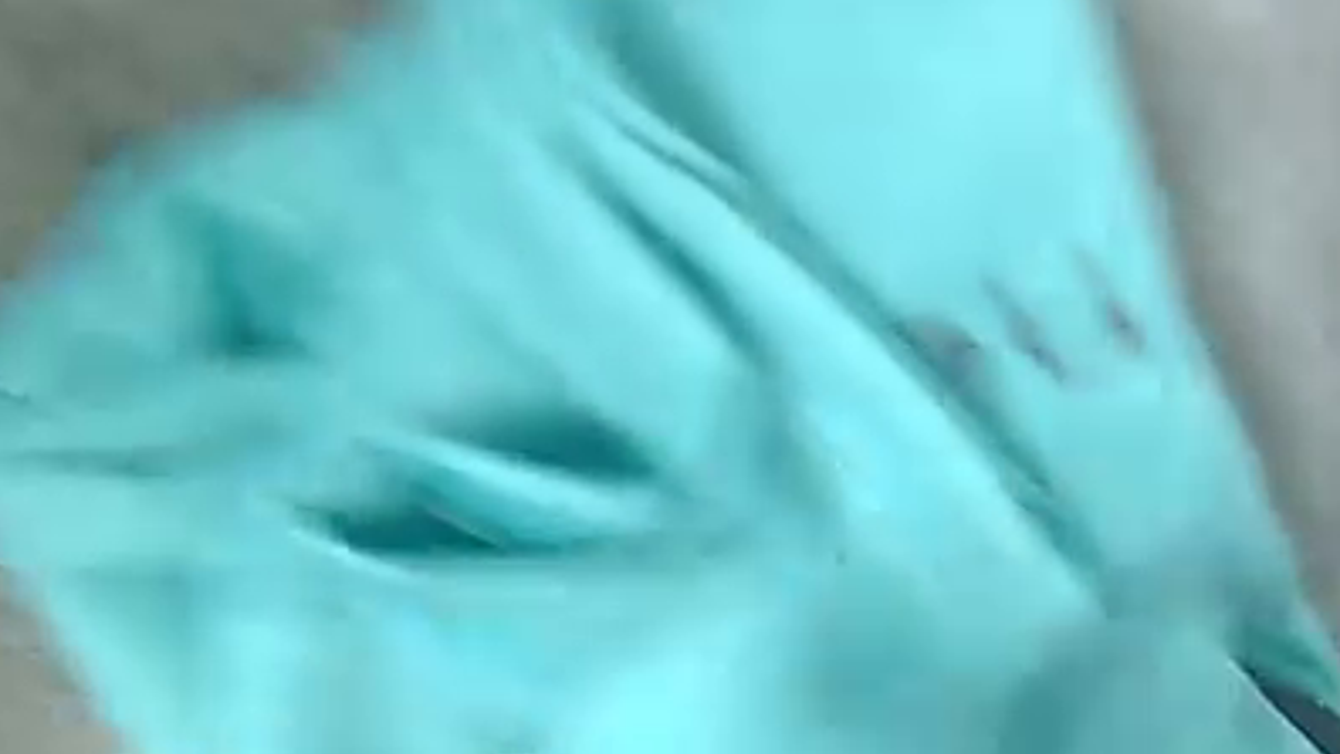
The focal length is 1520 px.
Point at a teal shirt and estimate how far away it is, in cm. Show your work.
Position in the image: (654, 431)
Opposite edges: (104, 708), (1175, 269)
Size in pixels = √((1175 − 104)² + (708 − 269)²) = 1157 px
Actual size ≈ 14.2 cm
Depth = focal length × actual size / size in pixels = 1520 × 14.2 / 1157 = 18.7 cm
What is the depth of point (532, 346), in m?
0.180
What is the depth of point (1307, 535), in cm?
19.4
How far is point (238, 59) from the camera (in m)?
0.167
